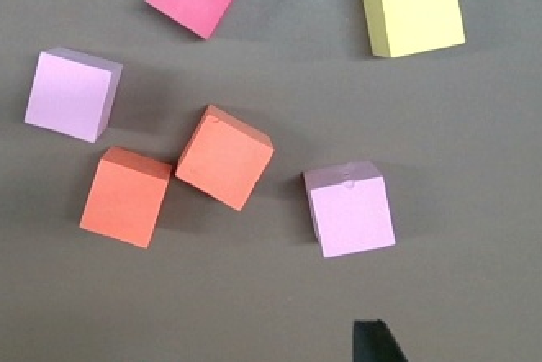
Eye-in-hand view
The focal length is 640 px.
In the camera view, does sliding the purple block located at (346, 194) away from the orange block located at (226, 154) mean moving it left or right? Right.
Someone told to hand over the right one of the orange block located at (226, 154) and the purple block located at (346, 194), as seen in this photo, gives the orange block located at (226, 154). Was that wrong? Yes.
